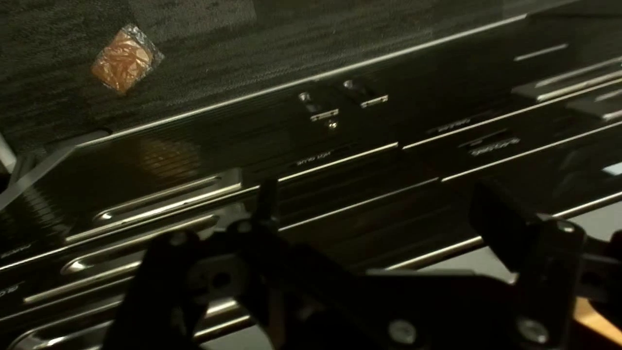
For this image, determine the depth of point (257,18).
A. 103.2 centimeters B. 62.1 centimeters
A.

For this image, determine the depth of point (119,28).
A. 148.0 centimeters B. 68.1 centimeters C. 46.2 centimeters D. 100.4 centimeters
D.

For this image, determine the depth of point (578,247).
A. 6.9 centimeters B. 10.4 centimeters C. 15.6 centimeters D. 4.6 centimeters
B.

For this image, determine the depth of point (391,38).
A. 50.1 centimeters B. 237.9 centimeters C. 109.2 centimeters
C.

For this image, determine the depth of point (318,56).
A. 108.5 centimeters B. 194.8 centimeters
A.

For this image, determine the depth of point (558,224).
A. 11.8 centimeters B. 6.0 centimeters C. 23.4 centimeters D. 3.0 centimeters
A.

